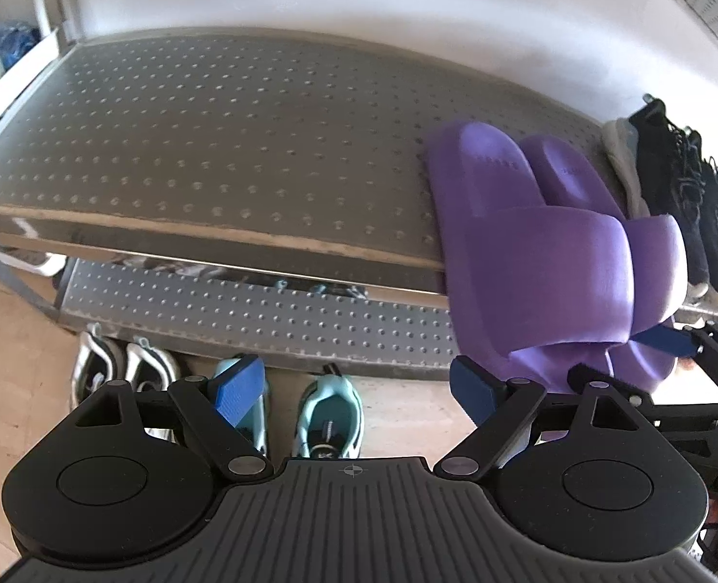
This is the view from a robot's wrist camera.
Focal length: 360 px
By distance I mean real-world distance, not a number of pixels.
- est. distance the spot at pixel (228,239) to the spot at pixel (637,442): 22.0 cm
- the spot at pixel (48,304) compared to the spot at pixel (272,109), nearer: the spot at pixel (272,109)
- the spot at pixel (48,304)–the spot at pixel (297,371) distance: 38.1 cm
- measured distance the spot at pixel (272,109) to the spot at pixel (348,8): 17.7 cm
- deeper object, the spot at pixel (637,442) vs the spot at pixel (297,371): the spot at pixel (297,371)
- the spot at pixel (171,219) distance from lens: 20.3 cm
- distant one of the spot at pixel (348,8), the spot at pixel (228,239): the spot at pixel (348,8)
